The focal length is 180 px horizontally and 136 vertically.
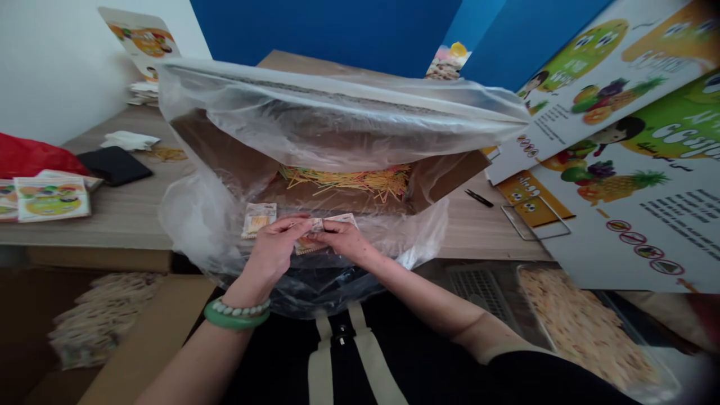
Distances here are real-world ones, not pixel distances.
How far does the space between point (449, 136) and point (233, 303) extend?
35.5 cm

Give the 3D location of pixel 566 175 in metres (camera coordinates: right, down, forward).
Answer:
(0.562, -0.095, 0.463)

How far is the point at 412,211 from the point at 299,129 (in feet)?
1.273

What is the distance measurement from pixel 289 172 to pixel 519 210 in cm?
73.8

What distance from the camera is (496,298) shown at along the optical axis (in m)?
0.771

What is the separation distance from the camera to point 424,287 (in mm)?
272

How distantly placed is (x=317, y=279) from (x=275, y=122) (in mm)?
423

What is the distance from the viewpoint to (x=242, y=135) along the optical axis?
154 mm

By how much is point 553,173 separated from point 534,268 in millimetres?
583

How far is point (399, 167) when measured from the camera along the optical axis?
50.8 centimetres

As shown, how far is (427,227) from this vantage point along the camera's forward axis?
15.73 inches

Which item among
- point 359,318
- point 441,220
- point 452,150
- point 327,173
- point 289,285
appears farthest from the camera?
point 327,173

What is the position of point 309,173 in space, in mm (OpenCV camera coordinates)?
(-123, -104, 485)

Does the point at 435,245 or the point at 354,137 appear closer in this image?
the point at 354,137

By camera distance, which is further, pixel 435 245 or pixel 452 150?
pixel 435 245

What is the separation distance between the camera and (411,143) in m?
0.179

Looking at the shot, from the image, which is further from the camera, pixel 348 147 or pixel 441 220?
pixel 441 220

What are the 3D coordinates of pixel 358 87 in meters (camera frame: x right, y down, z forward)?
(0.004, -0.150, 0.173)

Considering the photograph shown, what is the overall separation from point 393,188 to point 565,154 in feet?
1.555

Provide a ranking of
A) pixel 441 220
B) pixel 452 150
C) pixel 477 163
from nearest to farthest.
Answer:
pixel 452 150, pixel 477 163, pixel 441 220

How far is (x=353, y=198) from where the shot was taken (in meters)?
0.456

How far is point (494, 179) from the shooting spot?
2.084 feet

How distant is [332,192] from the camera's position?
0.447m
